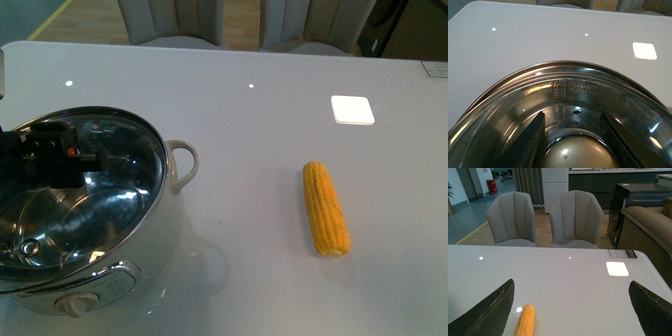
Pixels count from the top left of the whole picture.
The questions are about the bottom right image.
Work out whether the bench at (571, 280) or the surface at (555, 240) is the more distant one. surface at (555, 240)
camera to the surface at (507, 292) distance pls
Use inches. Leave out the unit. 3.4
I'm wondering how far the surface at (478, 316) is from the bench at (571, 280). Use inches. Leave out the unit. 21.6
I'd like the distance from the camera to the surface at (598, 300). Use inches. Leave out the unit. 19.9
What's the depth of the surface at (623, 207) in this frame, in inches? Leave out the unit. 68.9
